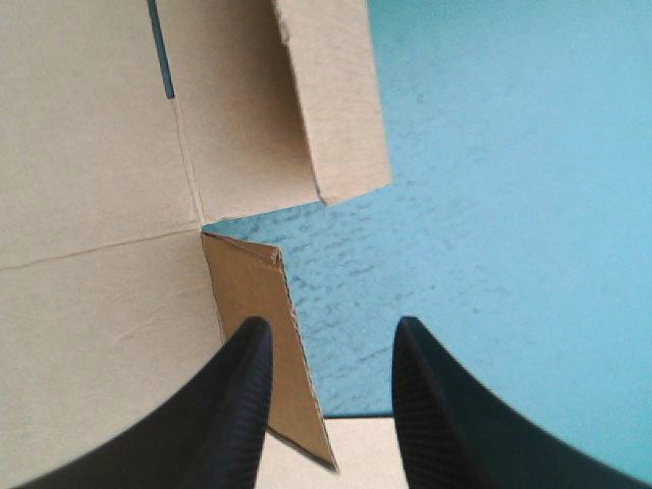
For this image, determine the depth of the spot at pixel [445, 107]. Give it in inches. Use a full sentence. In camera coordinates, the spot at pixel [445, 107] has a depth of 10.6 inches.
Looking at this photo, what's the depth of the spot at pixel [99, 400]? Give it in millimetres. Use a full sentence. The spot at pixel [99, 400] is at a depth of 228 millimetres.
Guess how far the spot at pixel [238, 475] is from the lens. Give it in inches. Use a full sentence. From the viewpoint of this photo, the spot at pixel [238, 475] is 3.3 inches away.
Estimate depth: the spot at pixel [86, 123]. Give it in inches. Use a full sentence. The spot at pixel [86, 123] lies at roughly 8.5 inches from the camera.
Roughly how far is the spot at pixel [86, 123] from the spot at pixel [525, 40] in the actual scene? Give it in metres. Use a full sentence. The vector from the spot at pixel [86, 123] to the spot at pixel [525, 40] has a length of 0.230 metres.
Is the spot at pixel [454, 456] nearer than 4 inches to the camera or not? Yep.
